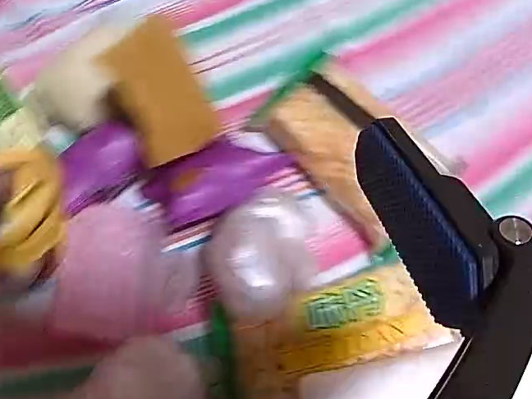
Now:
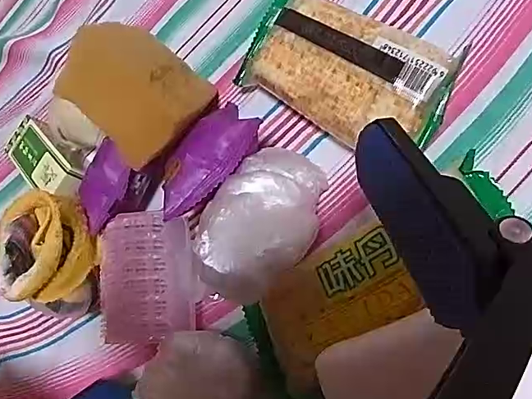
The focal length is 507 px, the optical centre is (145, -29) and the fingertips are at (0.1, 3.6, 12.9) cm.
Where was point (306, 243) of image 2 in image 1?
[294, 279]
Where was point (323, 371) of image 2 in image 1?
[303, 392]
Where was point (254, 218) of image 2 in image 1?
[247, 243]
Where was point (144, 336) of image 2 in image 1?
[96, 330]
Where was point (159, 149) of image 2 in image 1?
[180, 156]
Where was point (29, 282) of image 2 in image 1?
out of view
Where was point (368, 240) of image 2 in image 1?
[356, 289]
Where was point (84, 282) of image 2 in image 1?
[43, 255]
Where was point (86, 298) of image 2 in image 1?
[36, 270]
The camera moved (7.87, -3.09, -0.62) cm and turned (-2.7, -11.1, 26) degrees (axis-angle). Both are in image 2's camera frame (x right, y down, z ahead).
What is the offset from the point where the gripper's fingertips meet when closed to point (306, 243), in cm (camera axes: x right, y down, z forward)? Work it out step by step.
Same point in image 1: (294, 279)
Lens distortion: too large to triangulate
Estimated depth ≈ 15.0 cm
Right of the camera ≈ 5.5 cm
Down from the camera ≈ 9.3 cm
Offset = (right, down, depth) - fingertips = (5.5, 9.3, 15.0) - (0.1, 3.6, 12.9) = (5.4, 5.7, 2.1) cm
Would closing now pinch that exact spot? no
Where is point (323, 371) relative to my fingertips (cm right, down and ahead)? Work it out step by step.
Same point in image 1: (303, 392)
Lens distortion: too large to triangulate
Estimated depth ≈ 12.0 cm
Right of the camera ≈ 5.8 cm
Down from the camera ≈ 13.1 cm
Offset = (right, down, depth) - fingertips = (5.8, 13.1, 12.0) - (0.1, 3.6, 12.9) = (5.7, 9.5, -0.9) cm
Would closing now pinch that exact spot? no
